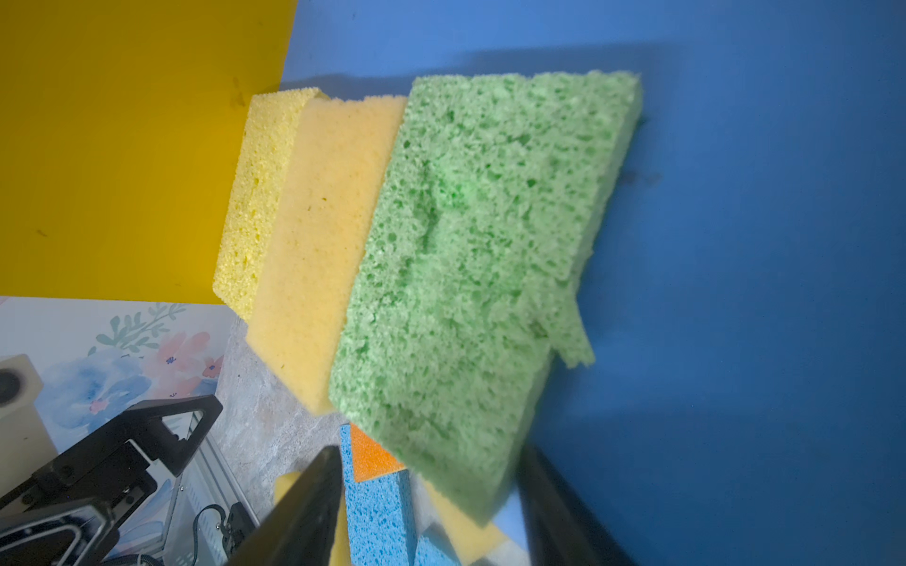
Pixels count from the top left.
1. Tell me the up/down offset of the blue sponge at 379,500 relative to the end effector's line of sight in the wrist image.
Around 21.2 cm down, I think.
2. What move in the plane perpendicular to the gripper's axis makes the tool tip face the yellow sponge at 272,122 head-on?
8.6 cm left and 8.3 cm up should do it.
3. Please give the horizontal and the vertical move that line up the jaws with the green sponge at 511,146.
Needs 2.4 cm right and 8.0 cm up to point at the green sponge at 511,146.
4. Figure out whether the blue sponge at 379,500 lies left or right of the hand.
left
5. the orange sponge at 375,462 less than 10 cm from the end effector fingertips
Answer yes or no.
No.
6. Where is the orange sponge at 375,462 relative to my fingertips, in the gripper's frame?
The hand-frame displacement from the fingertips to the orange sponge at 375,462 is 4.2 cm left, 15.8 cm down and 11.3 cm forward.
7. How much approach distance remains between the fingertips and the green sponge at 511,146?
It's 3.3 cm.
